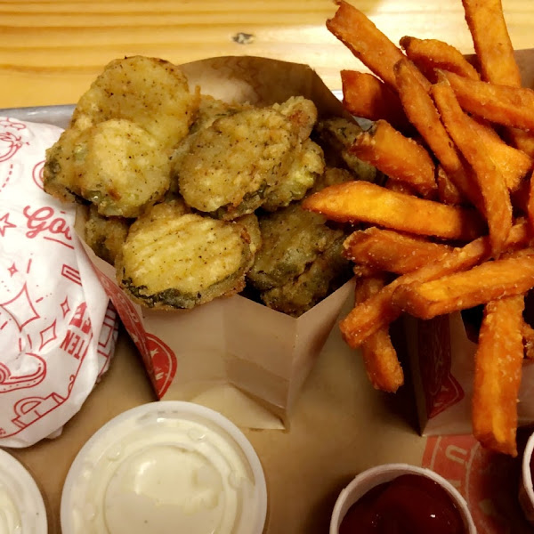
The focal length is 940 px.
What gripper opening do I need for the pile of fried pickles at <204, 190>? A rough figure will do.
~11 cm
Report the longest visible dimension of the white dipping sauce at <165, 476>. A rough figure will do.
~7 cm
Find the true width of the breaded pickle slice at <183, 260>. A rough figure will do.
~4 cm
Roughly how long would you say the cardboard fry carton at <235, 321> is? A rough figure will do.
~14 cm
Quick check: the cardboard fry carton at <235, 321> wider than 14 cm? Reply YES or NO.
NO
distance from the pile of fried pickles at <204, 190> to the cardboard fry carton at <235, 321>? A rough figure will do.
~5 cm
